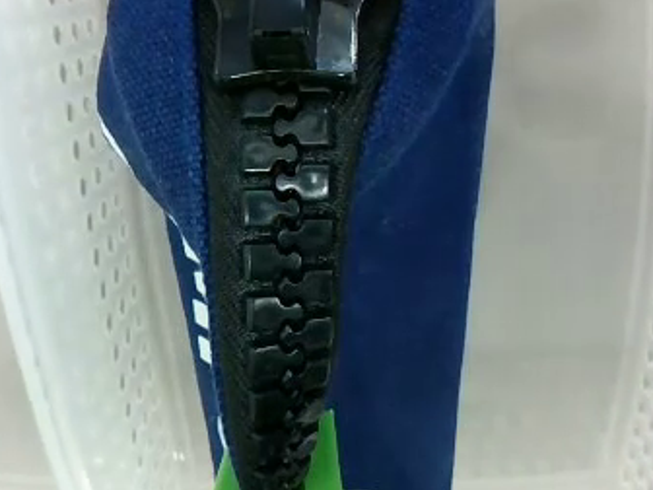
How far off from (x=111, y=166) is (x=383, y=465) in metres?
0.138

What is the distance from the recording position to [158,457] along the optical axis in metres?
0.267

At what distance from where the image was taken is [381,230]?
0.143 meters

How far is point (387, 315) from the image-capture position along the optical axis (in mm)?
153

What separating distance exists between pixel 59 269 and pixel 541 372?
0.595 feet

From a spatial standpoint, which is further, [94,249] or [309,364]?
[94,249]

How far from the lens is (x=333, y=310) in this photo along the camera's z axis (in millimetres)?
98

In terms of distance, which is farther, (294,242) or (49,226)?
(49,226)

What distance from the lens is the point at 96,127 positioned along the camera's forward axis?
0.717ft

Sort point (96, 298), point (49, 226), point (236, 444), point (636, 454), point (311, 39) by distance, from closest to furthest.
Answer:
point (311, 39) < point (236, 444) < point (49, 226) < point (96, 298) < point (636, 454)

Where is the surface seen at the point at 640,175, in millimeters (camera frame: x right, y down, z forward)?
(112, -24, 233)

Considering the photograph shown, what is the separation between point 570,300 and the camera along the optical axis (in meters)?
0.253

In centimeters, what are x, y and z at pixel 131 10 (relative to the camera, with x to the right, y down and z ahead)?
(-3.0, -3.6, 10.1)

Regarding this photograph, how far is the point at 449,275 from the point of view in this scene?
0.501 ft

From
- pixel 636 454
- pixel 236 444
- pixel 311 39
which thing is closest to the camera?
pixel 311 39

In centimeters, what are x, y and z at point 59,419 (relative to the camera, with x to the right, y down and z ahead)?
(-8.0, 5.3, 19.8)

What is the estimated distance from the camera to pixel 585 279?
0.249 meters

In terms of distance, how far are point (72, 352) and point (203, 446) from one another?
0.337 feet

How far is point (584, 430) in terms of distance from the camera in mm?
275

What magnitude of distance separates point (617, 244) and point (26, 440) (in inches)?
10.35

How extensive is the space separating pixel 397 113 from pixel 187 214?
1.31 inches

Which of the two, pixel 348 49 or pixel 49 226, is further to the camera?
pixel 49 226

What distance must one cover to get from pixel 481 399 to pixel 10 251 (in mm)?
183
